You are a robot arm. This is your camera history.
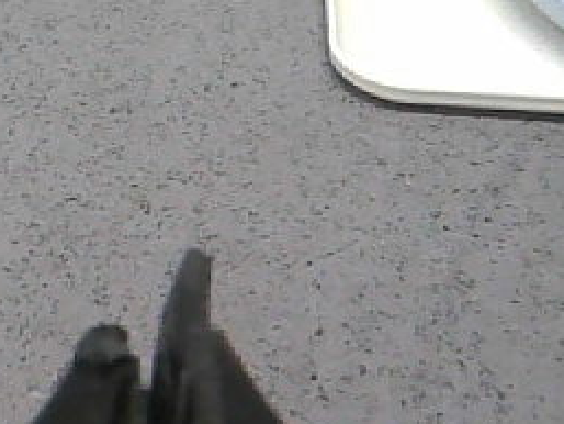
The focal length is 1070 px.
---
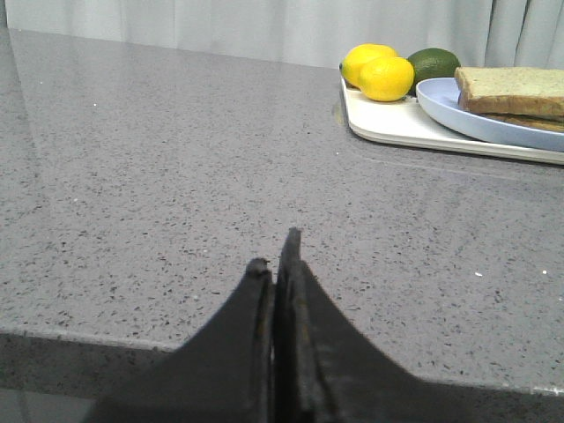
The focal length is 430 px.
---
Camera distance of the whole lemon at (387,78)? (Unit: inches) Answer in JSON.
{"answer_in": 21.4}
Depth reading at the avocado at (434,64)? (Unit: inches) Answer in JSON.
{"answer_in": 23.1}
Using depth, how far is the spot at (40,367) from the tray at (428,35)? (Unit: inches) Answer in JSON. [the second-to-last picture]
{"answer_in": 10.2}
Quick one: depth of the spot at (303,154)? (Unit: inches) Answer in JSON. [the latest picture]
{"answer_in": 15.4}
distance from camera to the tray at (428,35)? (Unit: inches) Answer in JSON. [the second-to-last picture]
{"answer_in": 20.1}
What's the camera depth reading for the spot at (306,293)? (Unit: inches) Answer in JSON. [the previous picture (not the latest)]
{"answer_in": 15.0}
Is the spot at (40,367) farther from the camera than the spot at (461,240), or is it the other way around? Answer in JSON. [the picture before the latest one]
{"answer": "spot at (461,240)"}
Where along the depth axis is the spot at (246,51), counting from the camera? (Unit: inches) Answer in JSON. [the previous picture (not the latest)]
{"answer_in": 19.4}
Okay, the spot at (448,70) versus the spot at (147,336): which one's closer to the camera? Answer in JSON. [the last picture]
{"answer": "spot at (147,336)"}
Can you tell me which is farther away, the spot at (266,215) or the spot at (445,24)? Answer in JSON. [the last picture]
{"answer": "spot at (445,24)"}
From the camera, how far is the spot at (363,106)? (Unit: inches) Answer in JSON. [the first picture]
{"answer_in": 18.4}
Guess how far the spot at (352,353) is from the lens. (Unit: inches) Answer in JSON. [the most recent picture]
{"answer_in": 2.9}
